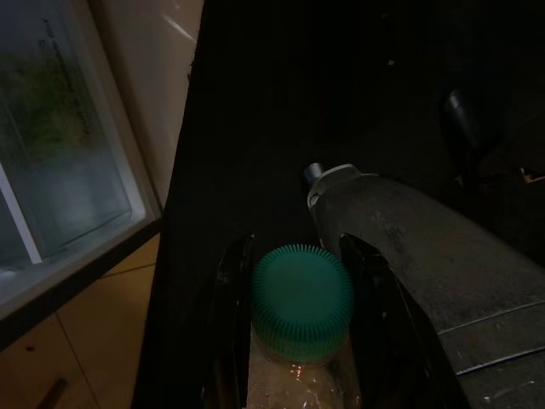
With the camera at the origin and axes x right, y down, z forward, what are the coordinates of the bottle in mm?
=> [8, 42, 89]
